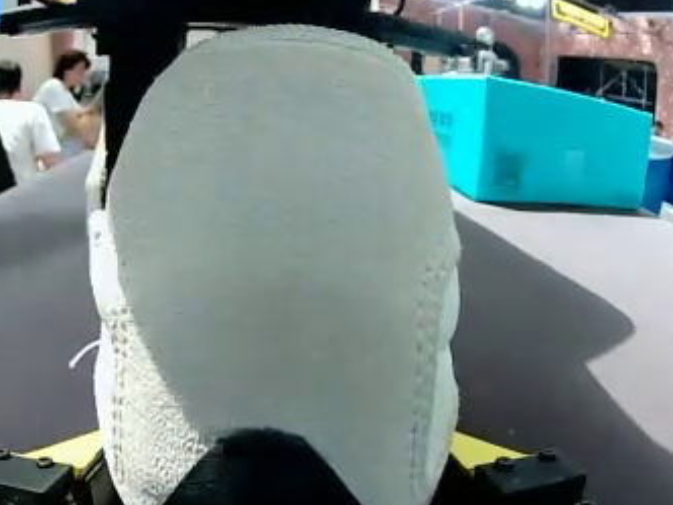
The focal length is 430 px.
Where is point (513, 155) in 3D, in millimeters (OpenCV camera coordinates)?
(202, -110, 446)

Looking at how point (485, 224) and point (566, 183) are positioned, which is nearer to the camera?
point (485, 224)

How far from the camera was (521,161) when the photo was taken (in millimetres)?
451

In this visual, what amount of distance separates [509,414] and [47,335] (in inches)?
8.89

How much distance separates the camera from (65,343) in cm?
18.0

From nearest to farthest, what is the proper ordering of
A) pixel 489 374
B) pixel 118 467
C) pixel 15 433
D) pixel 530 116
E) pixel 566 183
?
pixel 118 467 → pixel 15 433 → pixel 489 374 → pixel 530 116 → pixel 566 183

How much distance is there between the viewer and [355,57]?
7.0 centimetres

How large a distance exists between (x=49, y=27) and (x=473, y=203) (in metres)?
0.44

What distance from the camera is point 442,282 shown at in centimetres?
7.4

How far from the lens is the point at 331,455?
2.45 inches

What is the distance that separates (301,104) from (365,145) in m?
0.01

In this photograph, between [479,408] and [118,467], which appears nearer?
[118,467]

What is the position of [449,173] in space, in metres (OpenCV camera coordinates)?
(0.144, -0.100, 0.526)

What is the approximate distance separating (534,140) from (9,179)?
1.60m

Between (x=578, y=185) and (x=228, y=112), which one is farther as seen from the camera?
(x=578, y=185)

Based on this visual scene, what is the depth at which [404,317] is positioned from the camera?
6.9 cm

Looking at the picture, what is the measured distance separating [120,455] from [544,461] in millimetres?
85

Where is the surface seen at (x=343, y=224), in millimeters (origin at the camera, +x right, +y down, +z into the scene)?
(1, -4, 67)

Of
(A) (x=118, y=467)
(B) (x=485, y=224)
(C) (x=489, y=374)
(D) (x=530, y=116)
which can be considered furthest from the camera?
(D) (x=530, y=116)

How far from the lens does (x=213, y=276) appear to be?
2.50 inches

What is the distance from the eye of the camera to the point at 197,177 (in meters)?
0.07

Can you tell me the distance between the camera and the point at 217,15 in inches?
3.74

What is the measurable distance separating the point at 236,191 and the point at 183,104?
0.060ft
